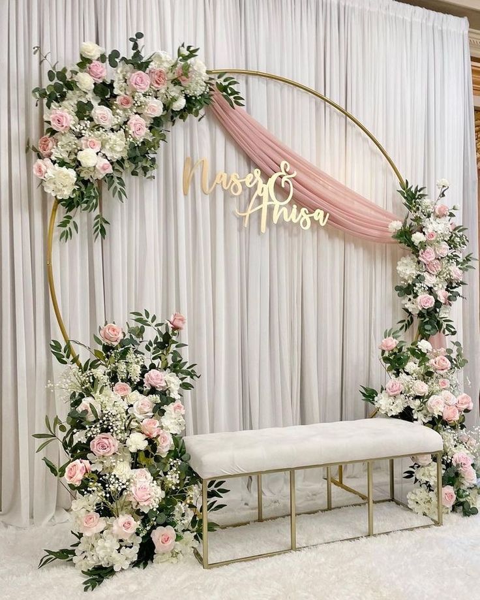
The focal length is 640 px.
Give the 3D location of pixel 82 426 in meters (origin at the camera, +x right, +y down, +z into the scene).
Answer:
(-0.64, 0.51, 2.57)

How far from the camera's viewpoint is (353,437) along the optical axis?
2.83 metres

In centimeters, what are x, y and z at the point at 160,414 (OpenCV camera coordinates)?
(-33, 47, 262)

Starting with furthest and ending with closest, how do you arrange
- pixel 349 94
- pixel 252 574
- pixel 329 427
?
pixel 349 94 > pixel 329 427 > pixel 252 574

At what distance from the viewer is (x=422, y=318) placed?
368cm

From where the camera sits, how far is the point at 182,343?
3193 millimetres

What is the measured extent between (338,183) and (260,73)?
728 millimetres

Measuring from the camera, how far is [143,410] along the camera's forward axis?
2.53 m

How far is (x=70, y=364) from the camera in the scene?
2.85 metres

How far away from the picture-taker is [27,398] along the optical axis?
2.98 m

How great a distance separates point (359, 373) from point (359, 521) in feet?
2.96

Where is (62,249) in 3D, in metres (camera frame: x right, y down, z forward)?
(-0.84, -0.24, 3.01)

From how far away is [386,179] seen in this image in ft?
12.4

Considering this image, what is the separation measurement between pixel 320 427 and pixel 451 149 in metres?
2.05

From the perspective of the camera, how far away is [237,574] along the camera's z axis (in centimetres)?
250

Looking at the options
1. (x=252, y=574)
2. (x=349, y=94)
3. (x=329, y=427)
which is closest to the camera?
(x=252, y=574)

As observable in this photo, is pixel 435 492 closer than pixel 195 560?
No

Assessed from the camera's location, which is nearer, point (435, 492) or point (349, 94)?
point (435, 492)

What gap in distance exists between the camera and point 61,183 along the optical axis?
2.80 metres

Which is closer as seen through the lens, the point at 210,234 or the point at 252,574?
the point at 252,574

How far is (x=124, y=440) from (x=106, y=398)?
0.18m

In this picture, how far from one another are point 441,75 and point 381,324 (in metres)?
1.60

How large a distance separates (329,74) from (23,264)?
6.51 feet
